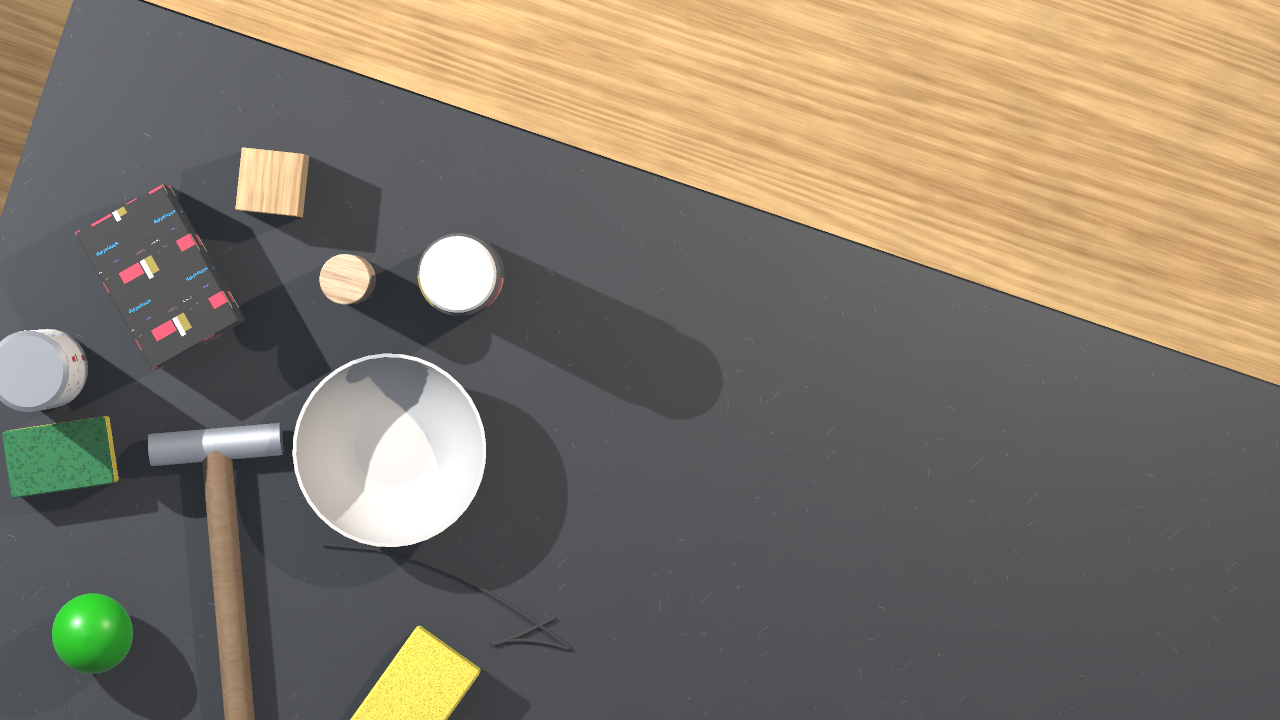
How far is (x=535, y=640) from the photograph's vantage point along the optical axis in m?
3.468

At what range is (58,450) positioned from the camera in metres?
3.436

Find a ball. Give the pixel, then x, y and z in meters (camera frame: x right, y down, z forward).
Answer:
[92, 633], at (-0.451, 0.225, 3.405)

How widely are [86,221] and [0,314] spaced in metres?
0.106

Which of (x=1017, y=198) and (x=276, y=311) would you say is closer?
(x=276, y=311)

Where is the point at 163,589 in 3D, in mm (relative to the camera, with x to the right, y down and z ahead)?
(-400, 193, 3471)

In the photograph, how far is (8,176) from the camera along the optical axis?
4.183m

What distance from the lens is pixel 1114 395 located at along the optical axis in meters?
3.467

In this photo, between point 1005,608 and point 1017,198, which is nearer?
point 1005,608

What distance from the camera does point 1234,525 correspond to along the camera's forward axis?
136.54 inches

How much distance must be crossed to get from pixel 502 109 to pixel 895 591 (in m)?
0.912

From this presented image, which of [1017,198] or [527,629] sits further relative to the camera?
[1017,198]

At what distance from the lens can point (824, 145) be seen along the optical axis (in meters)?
4.181

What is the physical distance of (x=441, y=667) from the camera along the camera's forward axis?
135.35 inches

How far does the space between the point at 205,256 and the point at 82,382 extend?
0.148 metres

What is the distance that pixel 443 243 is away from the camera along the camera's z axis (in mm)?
3336

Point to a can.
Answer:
(41, 370)

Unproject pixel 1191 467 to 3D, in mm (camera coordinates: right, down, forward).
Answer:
(462, 90, 3467)

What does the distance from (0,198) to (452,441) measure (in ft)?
2.970
